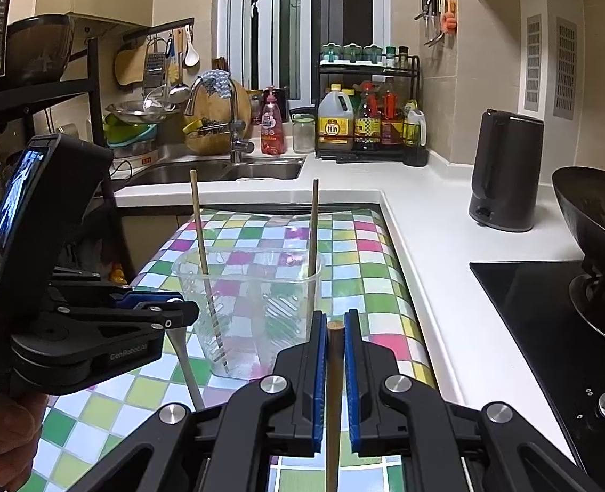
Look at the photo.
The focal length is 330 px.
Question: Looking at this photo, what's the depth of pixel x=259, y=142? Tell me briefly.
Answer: Pixel x=259, y=142 appears at a camera distance of 1.329 m.

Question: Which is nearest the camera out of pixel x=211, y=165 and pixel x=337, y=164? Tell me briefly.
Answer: Of pixel x=211, y=165 and pixel x=337, y=164, the lower depth value goes to pixel x=337, y=164.

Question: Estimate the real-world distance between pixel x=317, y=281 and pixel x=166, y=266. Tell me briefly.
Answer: The Euclidean distance from pixel x=317, y=281 to pixel x=166, y=266 measures 0.422 m.

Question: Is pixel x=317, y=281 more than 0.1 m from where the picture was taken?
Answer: Yep

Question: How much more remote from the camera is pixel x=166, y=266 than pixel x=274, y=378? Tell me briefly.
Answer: Pixel x=166, y=266 is farther from the camera than pixel x=274, y=378 by 0.532 m.

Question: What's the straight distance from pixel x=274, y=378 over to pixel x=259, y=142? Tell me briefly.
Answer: Straight-line distance, pixel x=274, y=378 to pixel x=259, y=142: 1.345 m.

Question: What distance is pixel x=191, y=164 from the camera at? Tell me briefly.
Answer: The range from the camera to pixel x=191, y=164 is 1.311 m.

